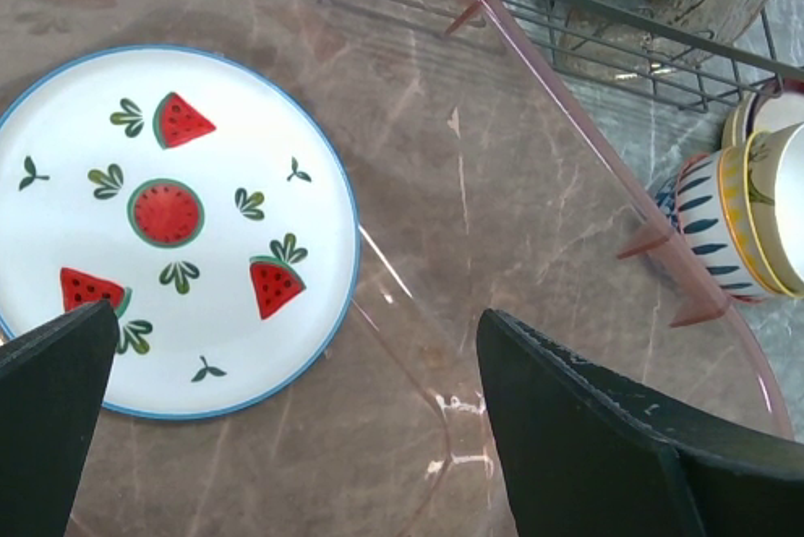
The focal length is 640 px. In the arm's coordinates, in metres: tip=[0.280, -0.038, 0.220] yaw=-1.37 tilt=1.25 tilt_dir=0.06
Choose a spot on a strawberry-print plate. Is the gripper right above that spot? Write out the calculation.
Strawberry-print plate: at (153, 180)
Where the gripper would land: (154, 398)
Error right in the picture ~ -0.012 m
Error up in the picture ~ 0.117 m
Picture right, in the arm's axes = (cos(yaw), sin(yaw)) = (cos(-1.37), sin(-1.37)) = (0.199, -0.980)
Picture up, in the arm's axes = (-sin(yaw), cos(yaw)) = (0.980, 0.199)
Move = error right * picture right + error up * picture up = -0.012 * (0.199, -0.980) + 0.117 * (0.980, 0.199) = (0.112, 0.035) m
New position = tip + move = (0.280, -0.038) + (0.112, 0.035) = (0.392, -0.003) m
Length of the move = sqrt(0.112**2 + 0.035**2) = 0.117 m
Lined up (within 0.02 m)? 0.117 >= 0.02, so no
